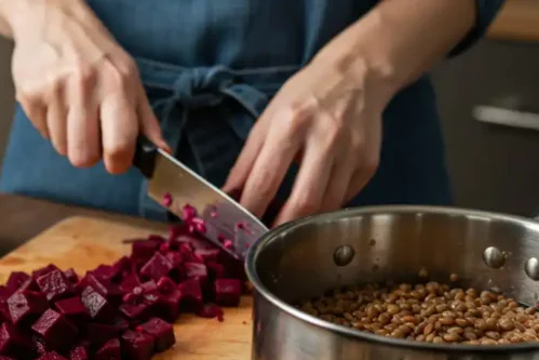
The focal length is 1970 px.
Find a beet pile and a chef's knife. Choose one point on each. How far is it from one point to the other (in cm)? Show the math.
Beet pile: at (23, 358), depth: about 117.8 cm
Chef's knife: at (199, 198), depth: about 129.1 cm
Offset in the image plane: about 15.0 cm
Depth offset = 129.1 - 117.8 = 11.3 cm
Total distance = sqrt(offset in the image plane^2 + depth offset^2) = sqrt(15.0^2 + 11.3^2) = 18.8 cm
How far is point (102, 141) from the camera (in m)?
1.285
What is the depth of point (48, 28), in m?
1.325
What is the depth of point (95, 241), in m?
1.396
